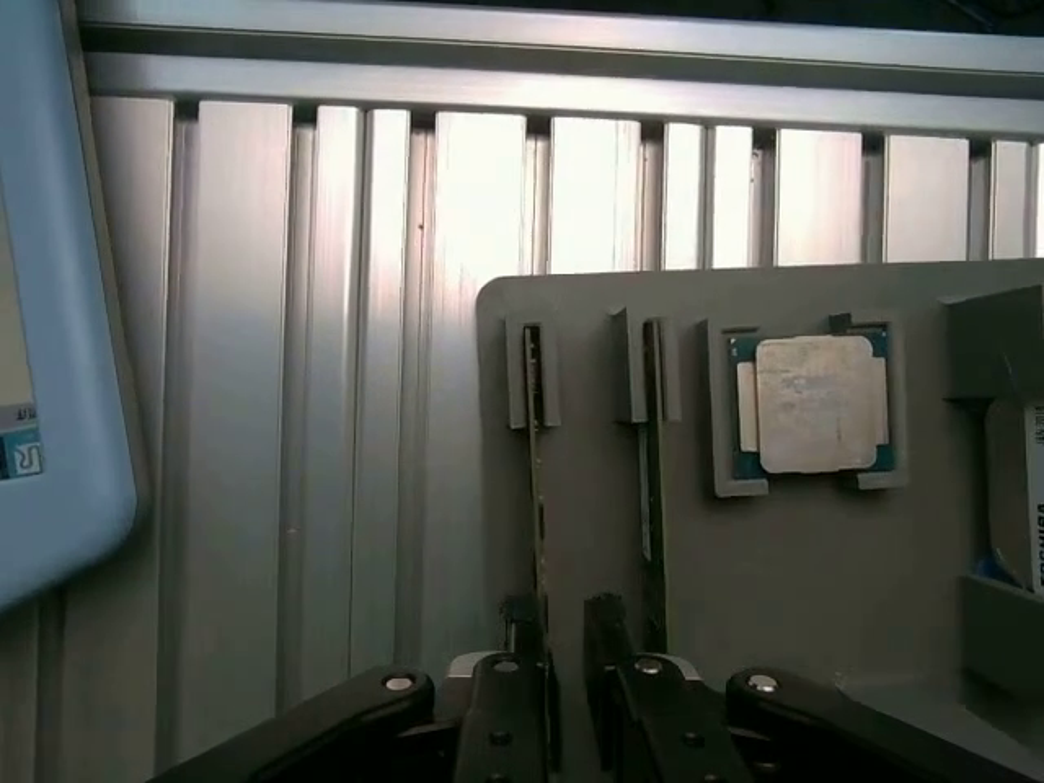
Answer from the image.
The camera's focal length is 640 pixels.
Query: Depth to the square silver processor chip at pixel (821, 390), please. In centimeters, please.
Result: 20.2cm.
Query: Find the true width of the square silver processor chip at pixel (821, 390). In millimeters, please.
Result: 43mm.
